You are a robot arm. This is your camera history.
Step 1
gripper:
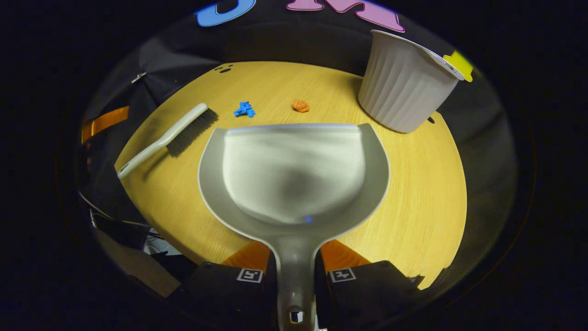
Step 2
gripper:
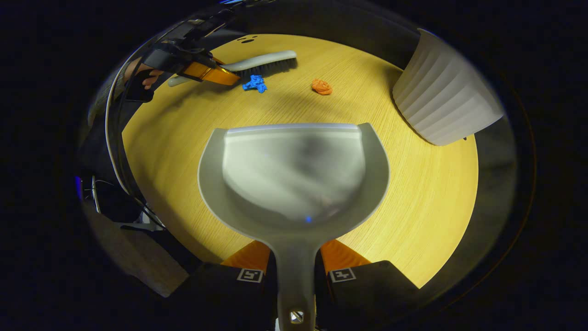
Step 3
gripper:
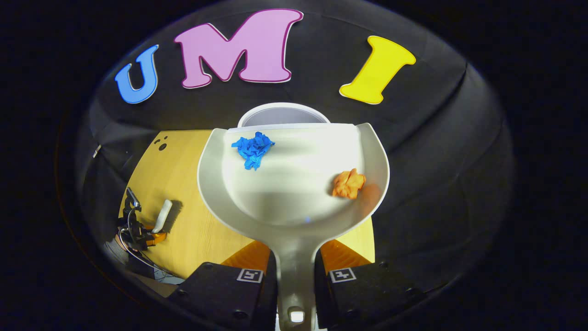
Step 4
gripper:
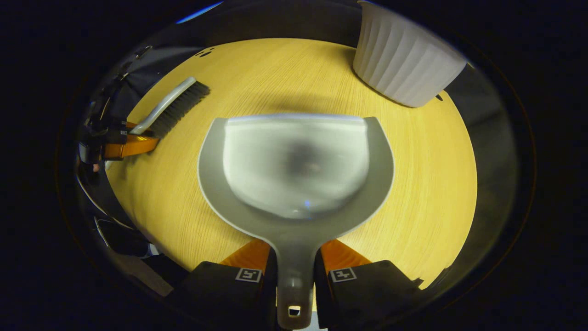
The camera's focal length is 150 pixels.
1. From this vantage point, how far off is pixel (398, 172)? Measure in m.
0.170
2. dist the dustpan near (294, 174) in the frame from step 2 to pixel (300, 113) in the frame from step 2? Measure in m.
0.115
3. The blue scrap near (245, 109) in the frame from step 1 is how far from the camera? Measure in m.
0.279
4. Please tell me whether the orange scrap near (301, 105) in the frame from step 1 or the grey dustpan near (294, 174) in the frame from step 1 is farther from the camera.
orange scrap
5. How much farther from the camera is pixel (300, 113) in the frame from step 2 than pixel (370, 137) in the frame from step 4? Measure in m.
0.049
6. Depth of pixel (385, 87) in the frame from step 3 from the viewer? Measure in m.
0.263
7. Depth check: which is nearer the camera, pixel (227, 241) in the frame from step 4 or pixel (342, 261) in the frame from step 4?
pixel (342, 261) in the frame from step 4
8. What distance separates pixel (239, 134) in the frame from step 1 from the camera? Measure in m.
0.190
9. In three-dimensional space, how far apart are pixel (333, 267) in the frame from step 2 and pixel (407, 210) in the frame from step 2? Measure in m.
0.176
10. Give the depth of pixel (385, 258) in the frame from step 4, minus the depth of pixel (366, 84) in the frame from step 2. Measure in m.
-0.101
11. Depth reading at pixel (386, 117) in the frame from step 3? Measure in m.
0.367
